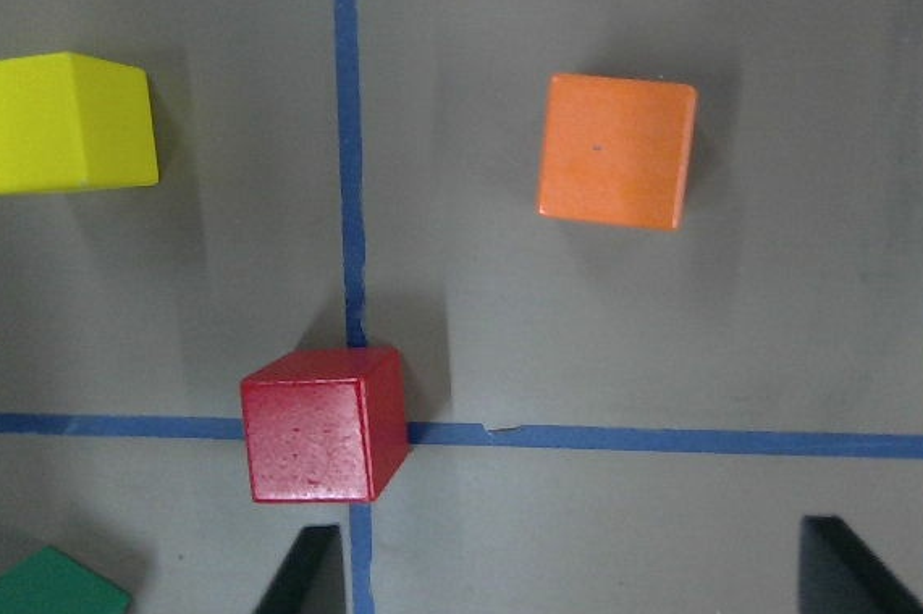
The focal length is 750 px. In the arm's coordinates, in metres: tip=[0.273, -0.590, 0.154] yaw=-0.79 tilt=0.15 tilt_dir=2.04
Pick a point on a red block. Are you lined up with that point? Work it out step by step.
Red block: at (322, 411)
Spot straight below the gripper: (592, 388)
Offset right in the image ≈ -0.098 m
Offset up in the image ≈ 0.001 m
Image right, in the arm's axes = (cos(yaw), sin(yaw)) = (cos(-0.79), sin(-0.79)) = (0.704, -0.710)
Image up, in the arm's axes = (-sin(yaw), cos(yaw)) = (0.710, 0.704)
Move = offset right * image right + offset up * image up = -0.098 * (0.704, -0.710) + 0.001 * (0.710, 0.704) = (-0.068, 0.070) m
Target = tip + move = (0.273, -0.590) + (-0.068, 0.070) = (0.205, -0.520) m
Distance to move = sqrt((-0.068)^2 + 0.070^2) = 0.098 m
Lined up (within 0.02 m)? 0.098 >= 0.02, so no
